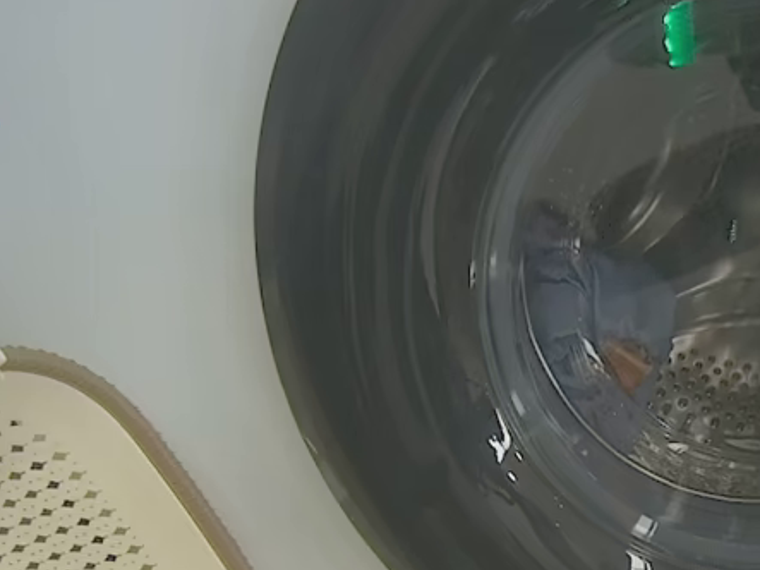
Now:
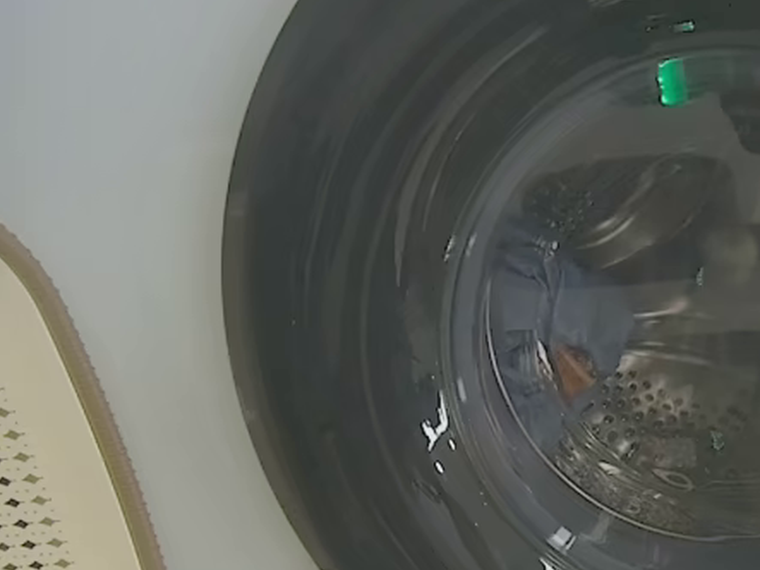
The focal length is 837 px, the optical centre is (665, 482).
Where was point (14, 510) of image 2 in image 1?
out of view
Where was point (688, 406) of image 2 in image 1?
[758, 369]
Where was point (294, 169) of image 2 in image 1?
[311, 235]
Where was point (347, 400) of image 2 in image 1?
[415, 443]
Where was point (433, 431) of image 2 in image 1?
[500, 446]
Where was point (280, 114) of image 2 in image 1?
[285, 186]
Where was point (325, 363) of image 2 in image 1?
[386, 412]
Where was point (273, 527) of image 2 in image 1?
out of view
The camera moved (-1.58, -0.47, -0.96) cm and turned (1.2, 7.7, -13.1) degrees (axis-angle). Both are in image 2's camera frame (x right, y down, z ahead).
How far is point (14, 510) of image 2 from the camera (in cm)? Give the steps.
Match in image 1: out of view, so can't triangulate
Estimated depth ≈ 41.5 cm
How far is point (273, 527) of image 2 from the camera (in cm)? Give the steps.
Match in image 1: out of view, so can't triangulate
Estimated depth ≈ 45.9 cm
